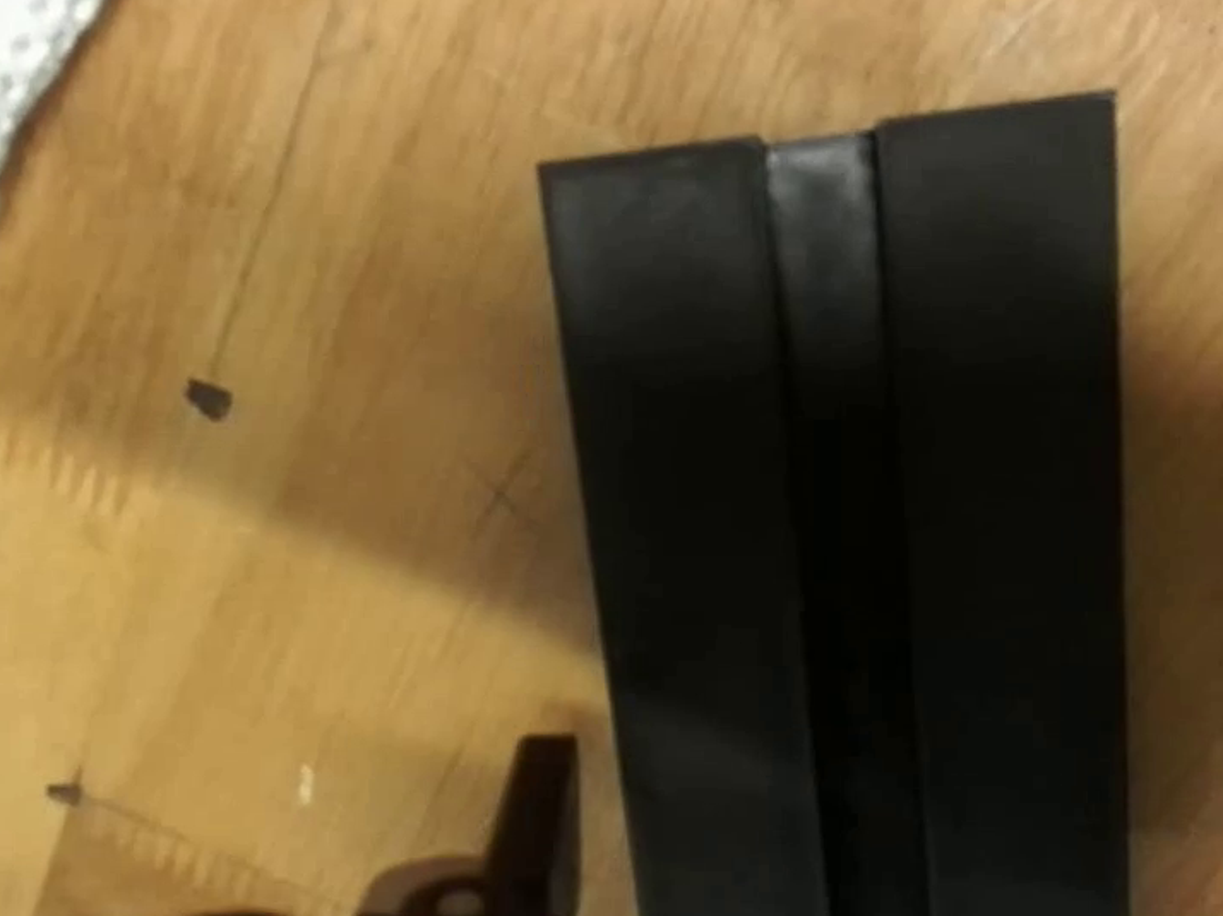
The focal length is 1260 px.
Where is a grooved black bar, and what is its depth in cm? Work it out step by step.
Position in the image: (999, 175)
Edges: (911, 575), (1121, 572)
Apparent span = sqrt((1121 - 911)^2 + (575 - 572)^2) = 210 px
Real span ≈ 2.4 cm
Distance from the camera = focal length * real span / apparent span = 1260 * 2.4 / 210 = 14.4 cm
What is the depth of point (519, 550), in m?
0.170
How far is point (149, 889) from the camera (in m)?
0.192
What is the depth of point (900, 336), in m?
0.142
